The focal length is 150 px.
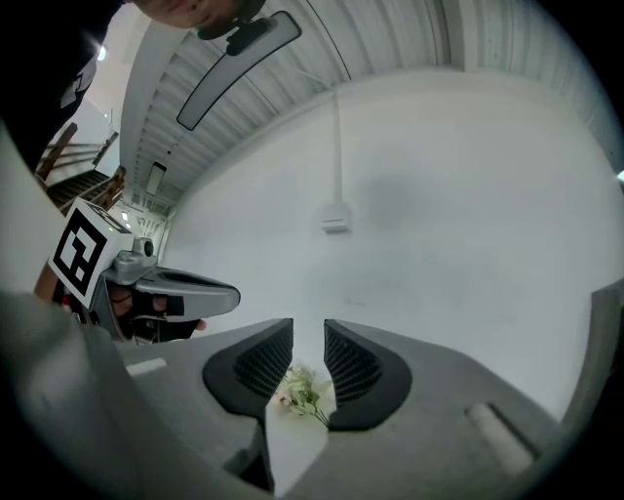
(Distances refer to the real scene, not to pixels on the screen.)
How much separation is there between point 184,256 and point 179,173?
1.81 meters

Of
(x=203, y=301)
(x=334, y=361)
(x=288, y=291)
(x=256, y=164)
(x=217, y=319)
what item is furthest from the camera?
(x=256, y=164)

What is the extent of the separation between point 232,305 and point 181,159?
274.8 centimetres

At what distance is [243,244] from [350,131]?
0.78 m

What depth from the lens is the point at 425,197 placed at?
0.36 metres

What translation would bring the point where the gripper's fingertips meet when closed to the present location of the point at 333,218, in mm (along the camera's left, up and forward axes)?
(-90, 149, 345)

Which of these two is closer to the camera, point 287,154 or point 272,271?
point 272,271

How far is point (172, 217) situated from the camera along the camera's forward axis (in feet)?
8.26

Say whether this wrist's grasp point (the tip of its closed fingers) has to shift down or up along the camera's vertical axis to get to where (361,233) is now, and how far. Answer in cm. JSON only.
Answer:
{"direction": "up", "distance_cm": 9.9}

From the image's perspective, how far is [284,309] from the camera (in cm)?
50.7

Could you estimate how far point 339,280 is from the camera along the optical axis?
434 millimetres

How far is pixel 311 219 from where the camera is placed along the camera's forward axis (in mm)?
549

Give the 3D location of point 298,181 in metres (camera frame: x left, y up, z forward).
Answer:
(0.040, 0.314, 0.644)

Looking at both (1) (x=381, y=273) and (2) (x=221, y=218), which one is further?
(2) (x=221, y=218)

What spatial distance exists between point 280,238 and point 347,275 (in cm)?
31.9

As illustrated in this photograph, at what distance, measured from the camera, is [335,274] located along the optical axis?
44.6cm

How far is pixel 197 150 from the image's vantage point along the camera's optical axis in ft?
4.92

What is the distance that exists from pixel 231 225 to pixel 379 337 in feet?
3.14

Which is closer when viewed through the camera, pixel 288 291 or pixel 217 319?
pixel 288 291

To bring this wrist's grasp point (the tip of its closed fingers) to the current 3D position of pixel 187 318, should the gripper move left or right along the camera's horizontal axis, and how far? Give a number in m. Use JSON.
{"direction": "left", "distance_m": 0.103}

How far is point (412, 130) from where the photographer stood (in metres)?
0.41

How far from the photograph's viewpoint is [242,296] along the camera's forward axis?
63.8 centimetres

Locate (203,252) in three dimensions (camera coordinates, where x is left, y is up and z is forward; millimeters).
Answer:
(806, -27, 1000)

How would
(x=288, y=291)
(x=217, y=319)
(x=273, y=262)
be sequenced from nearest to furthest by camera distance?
(x=288, y=291), (x=273, y=262), (x=217, y=319)

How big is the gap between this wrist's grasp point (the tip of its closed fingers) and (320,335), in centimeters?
38.0

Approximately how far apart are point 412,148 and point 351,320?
623 mm

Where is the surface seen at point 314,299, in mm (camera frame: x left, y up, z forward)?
(-23, -163, 460)
